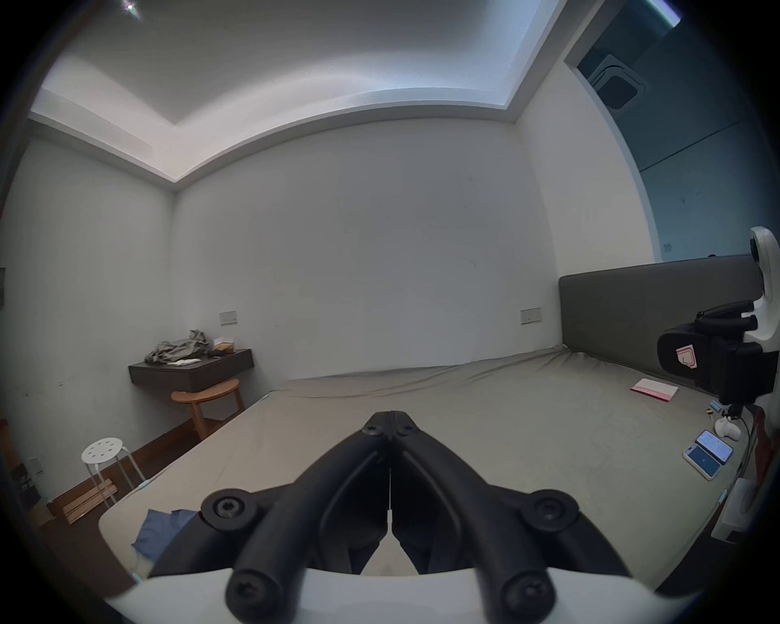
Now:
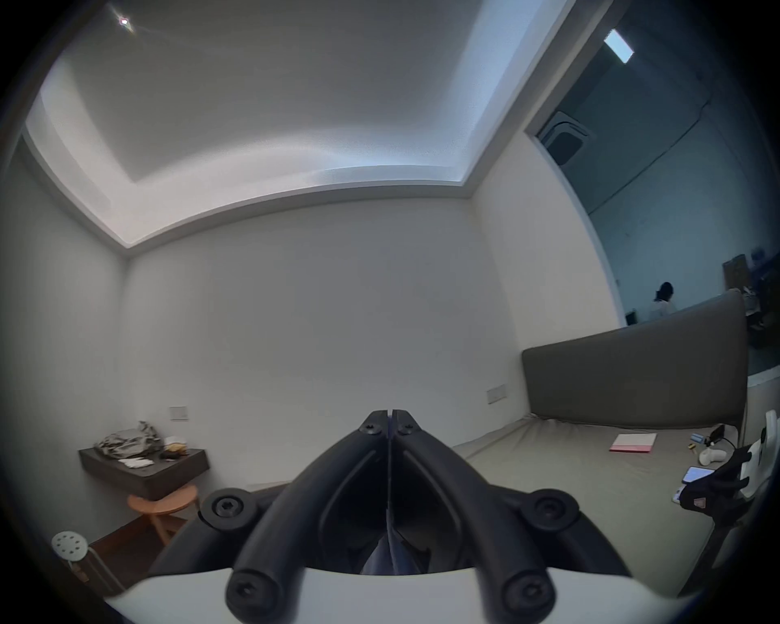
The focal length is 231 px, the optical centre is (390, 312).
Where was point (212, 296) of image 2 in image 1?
[260, 213]
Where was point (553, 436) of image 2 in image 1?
[578, 366]
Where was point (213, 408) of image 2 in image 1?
[258, 313]
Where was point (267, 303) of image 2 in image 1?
[312, 215]
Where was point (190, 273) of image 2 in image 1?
[238, 196]
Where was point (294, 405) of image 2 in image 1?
[335, 306]
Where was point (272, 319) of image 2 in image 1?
[317, 229]
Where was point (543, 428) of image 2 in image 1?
[571, 358]
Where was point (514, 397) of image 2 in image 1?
[546, 323]
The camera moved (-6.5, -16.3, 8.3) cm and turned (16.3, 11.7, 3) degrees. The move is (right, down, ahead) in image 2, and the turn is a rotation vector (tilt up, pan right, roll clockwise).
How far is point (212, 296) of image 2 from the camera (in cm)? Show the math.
Same point in image 1: (260, 213)
Lens distortion: too large to triangulate
Depth ≈ 127.2 cm
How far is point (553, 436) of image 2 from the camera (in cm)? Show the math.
Same point in image 1: (578, 366)
Lens distortion: too large to triangulate
Depth ≈ 95.3 cm
